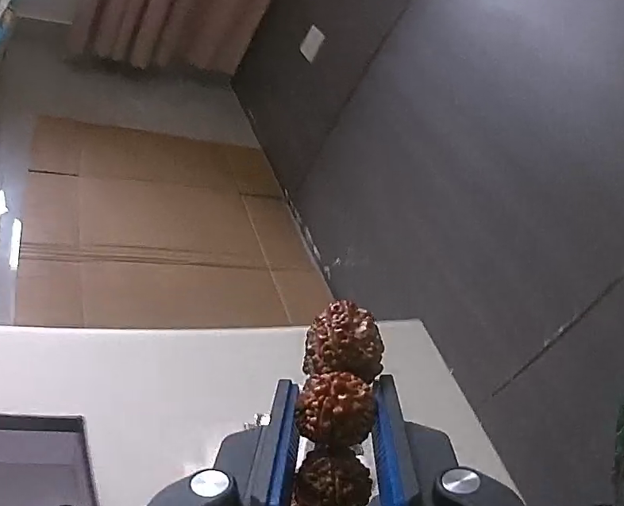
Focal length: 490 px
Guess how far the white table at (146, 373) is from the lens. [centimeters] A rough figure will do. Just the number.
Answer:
29
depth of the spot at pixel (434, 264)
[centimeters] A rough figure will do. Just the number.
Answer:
90
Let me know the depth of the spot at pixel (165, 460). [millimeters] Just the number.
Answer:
255
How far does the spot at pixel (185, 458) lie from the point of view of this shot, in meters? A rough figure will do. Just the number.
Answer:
0.26
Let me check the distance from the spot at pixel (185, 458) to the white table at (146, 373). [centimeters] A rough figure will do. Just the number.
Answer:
6
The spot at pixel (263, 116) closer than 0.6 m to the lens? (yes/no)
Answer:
no
